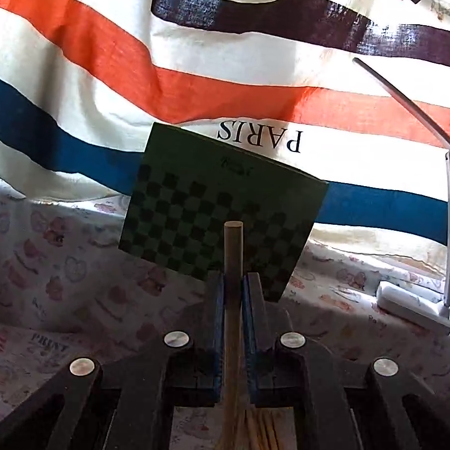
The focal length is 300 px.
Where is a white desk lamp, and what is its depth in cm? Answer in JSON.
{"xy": [419, 302], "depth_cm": 36.2}
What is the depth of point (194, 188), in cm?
27.8
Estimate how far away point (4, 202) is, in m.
0.311
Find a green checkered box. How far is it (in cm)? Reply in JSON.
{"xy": [225, 212], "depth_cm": 28.1}
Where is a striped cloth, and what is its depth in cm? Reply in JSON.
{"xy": [230, 44], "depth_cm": 30.9}
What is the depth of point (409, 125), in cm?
38.4
